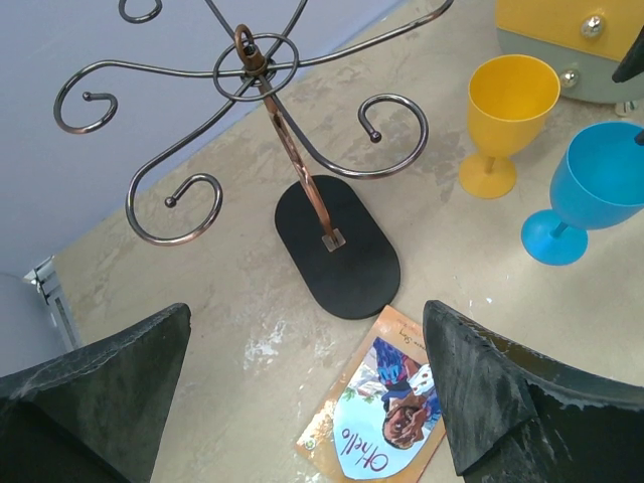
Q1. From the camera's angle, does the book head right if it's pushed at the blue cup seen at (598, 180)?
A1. yes

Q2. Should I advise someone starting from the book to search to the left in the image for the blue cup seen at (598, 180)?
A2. no

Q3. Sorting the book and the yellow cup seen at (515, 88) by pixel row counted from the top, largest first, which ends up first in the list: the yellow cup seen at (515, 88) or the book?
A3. the book

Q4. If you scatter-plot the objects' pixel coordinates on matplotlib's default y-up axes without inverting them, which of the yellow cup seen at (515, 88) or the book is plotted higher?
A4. the book

